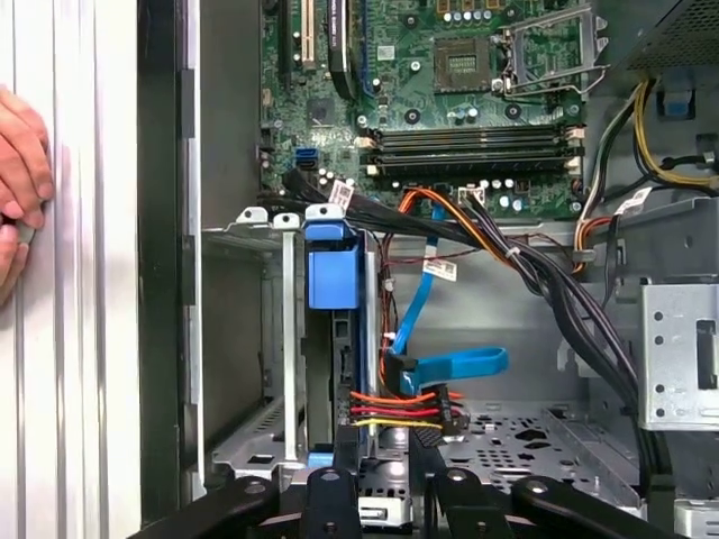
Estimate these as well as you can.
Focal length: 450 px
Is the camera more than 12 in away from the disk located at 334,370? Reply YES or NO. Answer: NO
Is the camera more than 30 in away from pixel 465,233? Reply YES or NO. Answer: NO
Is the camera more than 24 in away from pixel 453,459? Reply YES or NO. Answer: NO
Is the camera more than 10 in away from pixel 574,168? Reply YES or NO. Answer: YES
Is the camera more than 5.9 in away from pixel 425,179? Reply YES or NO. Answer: YES
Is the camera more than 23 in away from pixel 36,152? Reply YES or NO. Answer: NO
